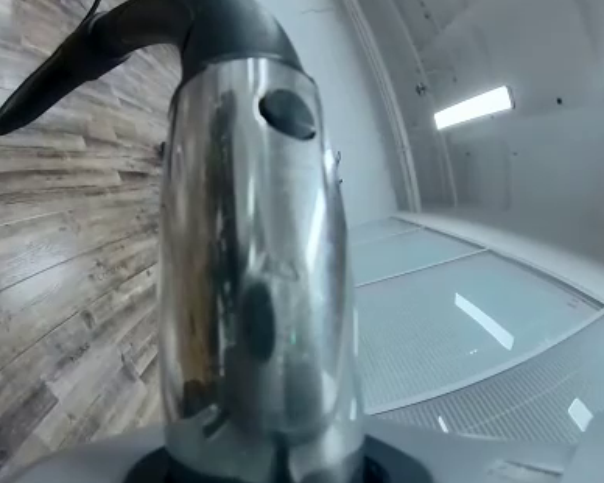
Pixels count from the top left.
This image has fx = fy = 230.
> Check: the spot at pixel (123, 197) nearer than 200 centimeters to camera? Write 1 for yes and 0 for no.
1
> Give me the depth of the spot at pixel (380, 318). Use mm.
1409 millimeters
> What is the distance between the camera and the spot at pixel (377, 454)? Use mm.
58 millimeters
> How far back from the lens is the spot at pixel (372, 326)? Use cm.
135.5 centimeters
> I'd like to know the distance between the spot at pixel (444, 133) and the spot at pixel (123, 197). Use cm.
397.7 centimeters
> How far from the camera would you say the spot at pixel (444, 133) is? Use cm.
327.4 centimeters
